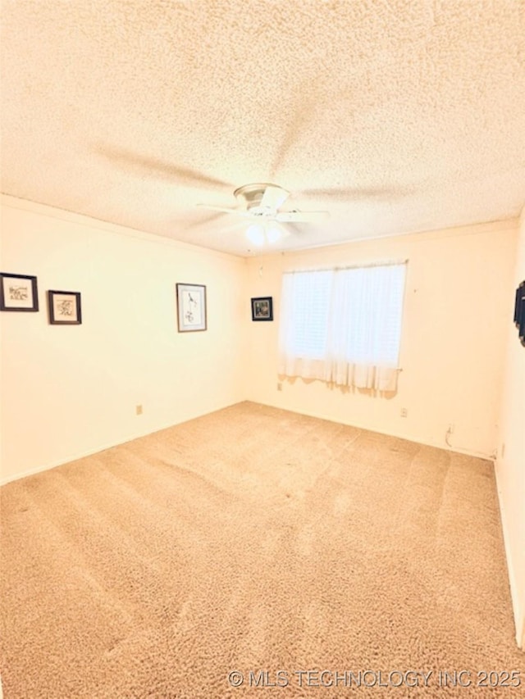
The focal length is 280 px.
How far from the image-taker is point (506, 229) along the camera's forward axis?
261cm

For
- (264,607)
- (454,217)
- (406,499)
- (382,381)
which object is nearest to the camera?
(264,607)

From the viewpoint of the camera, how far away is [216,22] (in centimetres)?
86

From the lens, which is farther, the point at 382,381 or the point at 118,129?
the point at 382,381

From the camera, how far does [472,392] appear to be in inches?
112

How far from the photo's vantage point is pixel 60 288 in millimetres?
2557

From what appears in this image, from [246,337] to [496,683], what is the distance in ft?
13.1

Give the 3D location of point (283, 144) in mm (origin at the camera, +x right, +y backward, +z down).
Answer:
(110, -1497, -1083)

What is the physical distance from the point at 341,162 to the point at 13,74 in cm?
153

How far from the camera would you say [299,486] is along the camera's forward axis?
7.62 ft

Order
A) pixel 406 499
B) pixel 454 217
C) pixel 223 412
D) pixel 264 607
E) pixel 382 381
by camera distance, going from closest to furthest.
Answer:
pixel 264 607
pixel 406 499
pixel 454 217
pixel 382 381
pixel 223 412

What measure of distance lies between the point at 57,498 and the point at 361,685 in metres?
2.19

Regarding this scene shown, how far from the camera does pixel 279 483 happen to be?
7.75ft

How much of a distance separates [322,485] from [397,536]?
2.13ft

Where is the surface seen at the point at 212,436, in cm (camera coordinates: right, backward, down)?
(-58, -326, 100)

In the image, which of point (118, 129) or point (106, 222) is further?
point (106, 222)

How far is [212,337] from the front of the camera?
13.3ft

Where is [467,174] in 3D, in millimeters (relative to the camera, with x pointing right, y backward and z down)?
(1280, -1772, -1098)

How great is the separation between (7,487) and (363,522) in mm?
2732

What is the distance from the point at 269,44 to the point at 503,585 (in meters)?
2.59

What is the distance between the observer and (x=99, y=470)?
2.51m

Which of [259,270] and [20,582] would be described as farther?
[259,270]

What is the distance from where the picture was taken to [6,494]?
7.09 feet
